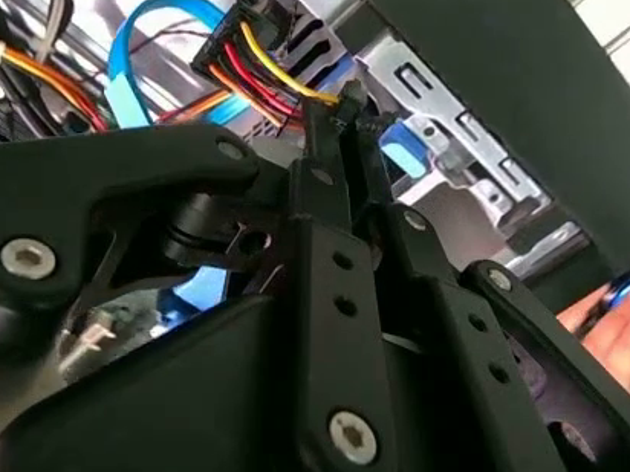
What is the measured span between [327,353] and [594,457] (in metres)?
0.05

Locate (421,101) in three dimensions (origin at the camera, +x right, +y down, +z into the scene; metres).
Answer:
(0.030, -0.038, 0.168)

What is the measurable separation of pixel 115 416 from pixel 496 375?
0.05 metres

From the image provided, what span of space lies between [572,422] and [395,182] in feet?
0.36

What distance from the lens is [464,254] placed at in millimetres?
253

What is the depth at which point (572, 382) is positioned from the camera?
0.10m

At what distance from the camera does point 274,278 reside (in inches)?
3.75

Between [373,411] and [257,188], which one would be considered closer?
[373,411]

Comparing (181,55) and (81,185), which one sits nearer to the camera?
(81,185)

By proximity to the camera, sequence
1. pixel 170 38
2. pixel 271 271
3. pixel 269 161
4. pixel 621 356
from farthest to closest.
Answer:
pixel 621 356, pixel 170 38, pixel 269 161, pixel 271 271

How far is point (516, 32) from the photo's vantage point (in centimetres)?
15.4

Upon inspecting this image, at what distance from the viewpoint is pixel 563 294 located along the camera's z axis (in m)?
0.21

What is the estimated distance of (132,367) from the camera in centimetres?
6.9

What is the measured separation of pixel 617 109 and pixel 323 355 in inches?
5.37

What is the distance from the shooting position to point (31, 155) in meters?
0.08

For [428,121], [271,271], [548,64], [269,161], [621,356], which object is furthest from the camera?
[621,356]

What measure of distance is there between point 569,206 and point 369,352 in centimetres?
13.4

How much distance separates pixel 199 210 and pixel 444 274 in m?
0.05

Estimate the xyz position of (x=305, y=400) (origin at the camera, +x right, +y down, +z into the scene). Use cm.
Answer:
(-0.1, 1.8, 6.7)

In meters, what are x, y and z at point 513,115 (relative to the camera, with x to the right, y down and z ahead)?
(0.055, -0.034, 0.169)

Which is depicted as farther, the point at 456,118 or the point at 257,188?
the point at 456,118

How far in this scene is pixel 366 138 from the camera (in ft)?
0.51

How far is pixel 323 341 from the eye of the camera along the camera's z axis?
0.251ft
